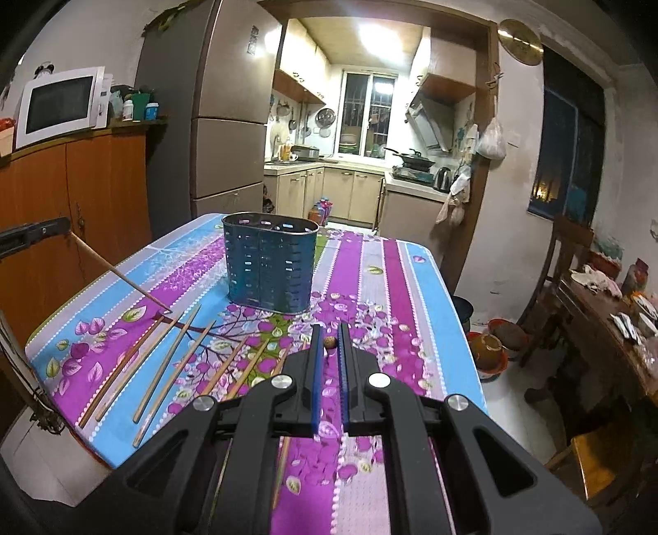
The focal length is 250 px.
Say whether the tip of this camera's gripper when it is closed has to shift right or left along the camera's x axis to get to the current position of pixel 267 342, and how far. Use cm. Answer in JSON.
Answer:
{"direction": "left", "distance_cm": 9.1}

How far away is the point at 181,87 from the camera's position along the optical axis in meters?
0.725

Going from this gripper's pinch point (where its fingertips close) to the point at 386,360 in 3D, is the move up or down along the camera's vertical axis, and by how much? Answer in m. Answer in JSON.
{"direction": "down", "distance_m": 0.089}

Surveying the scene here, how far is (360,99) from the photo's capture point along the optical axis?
119.79 inches

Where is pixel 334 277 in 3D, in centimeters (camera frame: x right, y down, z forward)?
(0.8, 1.1, 53.7)

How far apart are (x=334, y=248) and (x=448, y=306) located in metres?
0.327

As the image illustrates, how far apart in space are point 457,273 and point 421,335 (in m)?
1.370

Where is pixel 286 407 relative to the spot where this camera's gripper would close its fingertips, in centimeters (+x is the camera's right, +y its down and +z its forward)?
(-1.5, 0.6, -5.9)

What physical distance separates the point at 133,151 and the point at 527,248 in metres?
2.296

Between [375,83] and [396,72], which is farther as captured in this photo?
[375,83]

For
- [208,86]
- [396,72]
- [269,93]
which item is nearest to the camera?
[208,86]

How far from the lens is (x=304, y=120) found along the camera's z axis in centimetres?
317.1

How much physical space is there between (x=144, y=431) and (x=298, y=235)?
0.324 meters

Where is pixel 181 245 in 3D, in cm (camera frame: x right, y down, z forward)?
(-40.4, -7.3, 59.4)

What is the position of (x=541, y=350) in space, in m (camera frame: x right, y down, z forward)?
(1.601, 0.595, 1.347)

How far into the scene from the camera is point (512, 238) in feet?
4.389

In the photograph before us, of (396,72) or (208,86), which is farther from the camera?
(396,72)

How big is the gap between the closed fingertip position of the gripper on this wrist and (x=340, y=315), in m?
0.295

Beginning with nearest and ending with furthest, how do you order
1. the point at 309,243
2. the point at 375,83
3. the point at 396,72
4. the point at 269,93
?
the point at 309,243 → the point at 269,93 → the point at 396,72 → the point at 375,83

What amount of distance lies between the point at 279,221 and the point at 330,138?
11.152 feet

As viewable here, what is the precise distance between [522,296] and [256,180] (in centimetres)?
200.2

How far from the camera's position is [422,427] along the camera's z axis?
5.7 cm

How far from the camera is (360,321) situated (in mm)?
414

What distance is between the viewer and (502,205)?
1269 mm

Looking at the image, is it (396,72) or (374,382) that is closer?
(374,382)

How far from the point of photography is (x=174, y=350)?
29.7cm

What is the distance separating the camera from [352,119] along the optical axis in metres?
3.212
